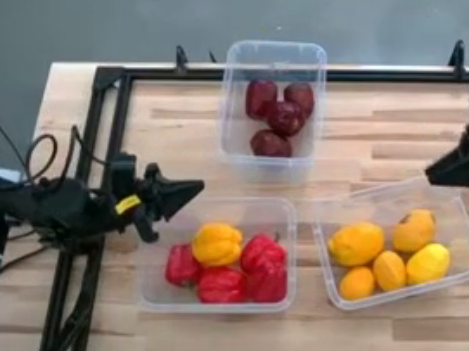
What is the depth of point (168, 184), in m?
0.876
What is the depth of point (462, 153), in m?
0.745
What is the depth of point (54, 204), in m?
0.772
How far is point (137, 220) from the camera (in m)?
0.781
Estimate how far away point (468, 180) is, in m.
0.691
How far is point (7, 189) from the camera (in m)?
0.849
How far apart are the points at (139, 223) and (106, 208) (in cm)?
9.4
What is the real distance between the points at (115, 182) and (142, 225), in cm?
9.0
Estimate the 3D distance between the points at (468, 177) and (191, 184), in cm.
42.8
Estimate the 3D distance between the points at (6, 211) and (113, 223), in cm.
20.0
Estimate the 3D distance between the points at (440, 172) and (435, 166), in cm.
4.7
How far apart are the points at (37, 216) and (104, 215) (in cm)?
10.5
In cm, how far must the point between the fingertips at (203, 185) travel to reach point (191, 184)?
1.9
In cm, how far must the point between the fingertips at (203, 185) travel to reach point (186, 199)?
3.4
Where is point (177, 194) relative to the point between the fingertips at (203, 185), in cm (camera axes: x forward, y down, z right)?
-1.6, 1.3, -3.7
